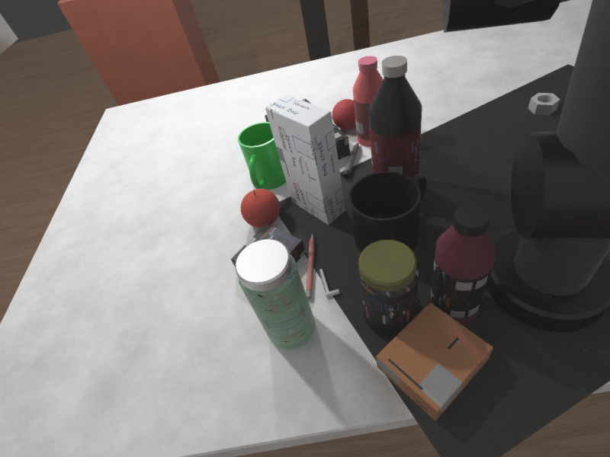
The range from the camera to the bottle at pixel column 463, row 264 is 14.3 inches.
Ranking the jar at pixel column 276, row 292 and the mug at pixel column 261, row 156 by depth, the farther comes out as the mug.
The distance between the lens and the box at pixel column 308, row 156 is 19.6 inches.
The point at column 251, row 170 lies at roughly 23.5 inches from the camera.
